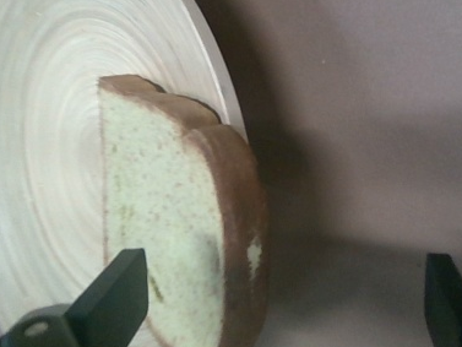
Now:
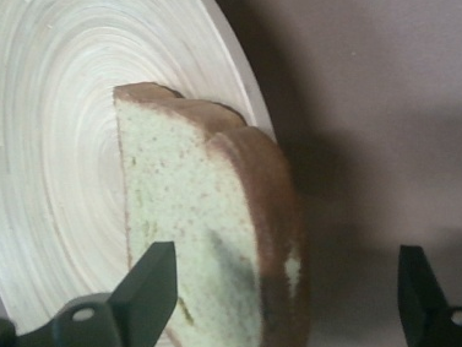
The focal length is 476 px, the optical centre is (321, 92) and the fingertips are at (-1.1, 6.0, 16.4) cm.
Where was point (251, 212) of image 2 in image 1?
[220, 202]
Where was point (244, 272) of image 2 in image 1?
[210, 255]
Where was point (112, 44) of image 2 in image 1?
[98, 36]
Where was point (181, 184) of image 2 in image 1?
[158, 173]
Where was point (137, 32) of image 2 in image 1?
[124, 26]
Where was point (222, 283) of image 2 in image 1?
[190, 265]
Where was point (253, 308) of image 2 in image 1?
[216, 287]
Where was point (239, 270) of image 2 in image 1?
[206, 253]
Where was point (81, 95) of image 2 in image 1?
[66, 81]
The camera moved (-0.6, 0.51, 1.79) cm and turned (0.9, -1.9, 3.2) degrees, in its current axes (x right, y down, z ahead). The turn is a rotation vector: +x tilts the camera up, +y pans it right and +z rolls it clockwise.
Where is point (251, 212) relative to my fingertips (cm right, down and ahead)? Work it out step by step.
In image 1: (220, 202)
Lens distortion: small
Without the rotation = (220, 202) rotated by (-0.9, 1.9, -3.2) degrees = (242, 214)
Shift in x = 242 - 251 = -9 px, too small to triangulate
Depth ≈ 15.4 cm
Right of the camera = (x - centre x) * depth / focal length = (251 - 321) * 15.4 / 476 = -2.3 cm
Down from the camera = (y - centre y) * depth / focal length = (212 - 92) * 15.4 / 476 = 3.9 cm
Offset = (right, down, depth) - fingertips = (-2.3, 3.9, 15.4) - (-1.1, 6.0, 16.4) = (-1.2, -2.1, -1.0) cm
Between the fingers? no
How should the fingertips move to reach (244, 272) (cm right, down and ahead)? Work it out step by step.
In image 1: (210, 255)
Lens distortion: small
Without the rotation = (210, 255) rotated by (-0.9, 1.9, -3.2) degrees = (235, 268)
Shift in x = 235 - 244 = -9 px, too small to triangulate
Depth ≈ 16.0 cm
Right of the camera = (x - centre x) * depth / focal length = (244 - 321) * 16.0 / 476 = -2.6 cm
Down from the camera = (y - centre y) * depth / focal length = (272 - 92) * 16.0 / 476 = 6.1 cm
Offset = (right, down, depth) - fingertips = (-2.6, 6.1, 16.0) - (-1.1, 6.0, 16.4) = (-1.5, 0.1, -0.4) cm
Between the fingers? yes
